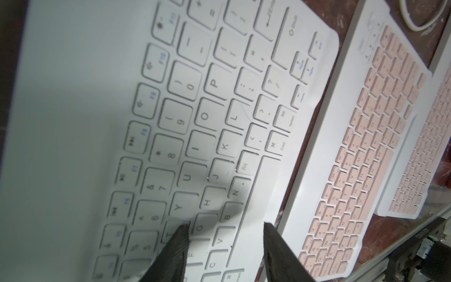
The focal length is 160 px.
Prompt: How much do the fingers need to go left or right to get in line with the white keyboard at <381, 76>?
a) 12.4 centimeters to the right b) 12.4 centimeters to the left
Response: a

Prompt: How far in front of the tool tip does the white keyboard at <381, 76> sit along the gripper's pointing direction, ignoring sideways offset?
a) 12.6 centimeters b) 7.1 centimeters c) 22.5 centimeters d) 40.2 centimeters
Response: b

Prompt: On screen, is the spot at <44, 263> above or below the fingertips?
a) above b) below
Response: b

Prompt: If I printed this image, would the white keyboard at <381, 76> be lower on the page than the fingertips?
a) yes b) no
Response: b

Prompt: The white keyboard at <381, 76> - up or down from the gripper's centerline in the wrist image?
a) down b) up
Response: b

